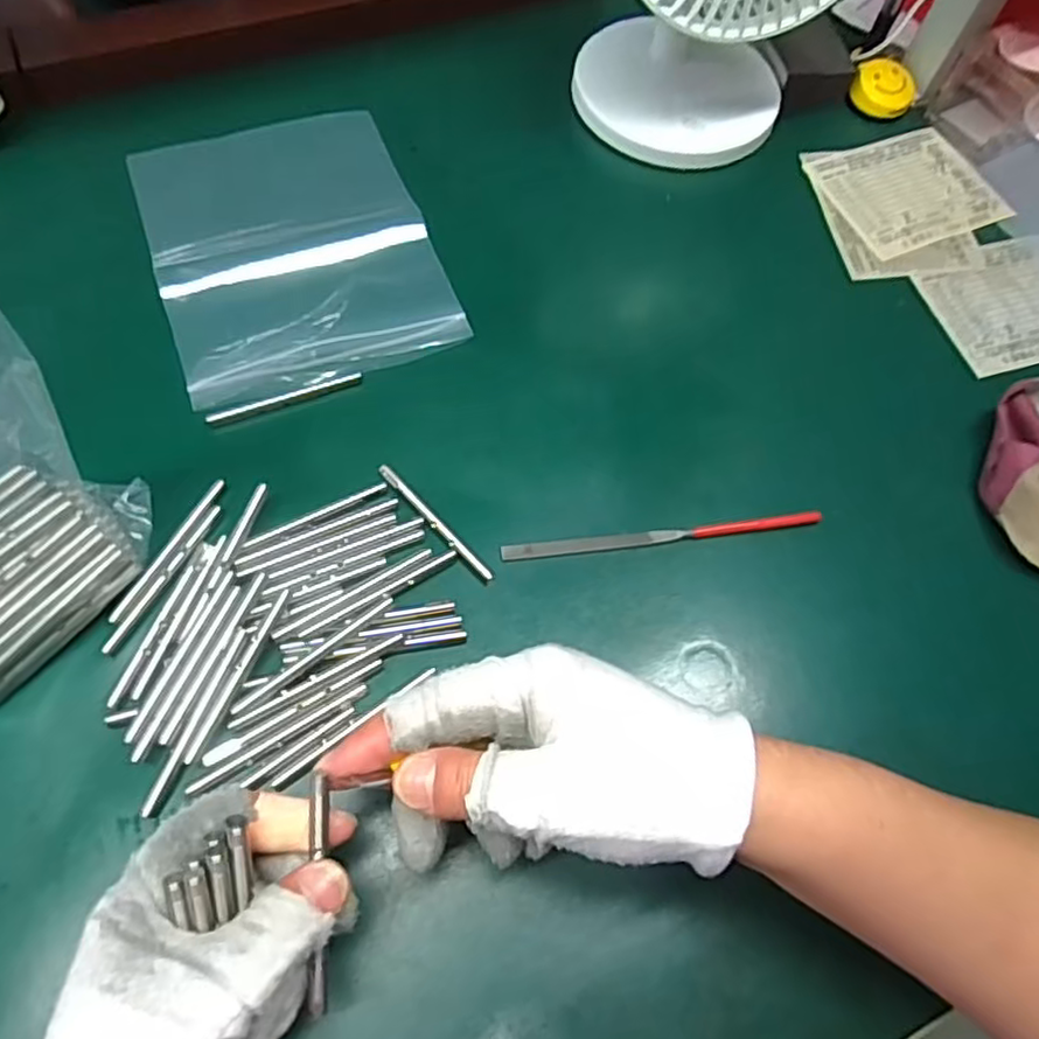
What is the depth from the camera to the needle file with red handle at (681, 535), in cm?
36.6
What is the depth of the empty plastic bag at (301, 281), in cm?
43.3
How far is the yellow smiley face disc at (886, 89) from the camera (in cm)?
52.4
